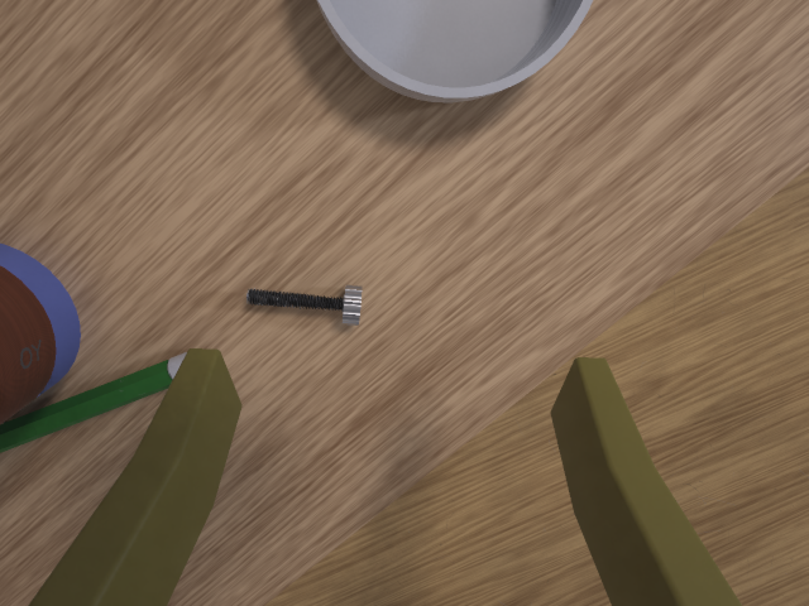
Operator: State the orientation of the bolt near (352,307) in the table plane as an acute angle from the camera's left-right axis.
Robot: about 7°
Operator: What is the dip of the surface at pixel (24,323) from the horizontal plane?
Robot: about 90°
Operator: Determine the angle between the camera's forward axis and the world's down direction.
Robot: about 17°
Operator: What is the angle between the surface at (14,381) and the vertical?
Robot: about 0°
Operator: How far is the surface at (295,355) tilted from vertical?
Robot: about 90°
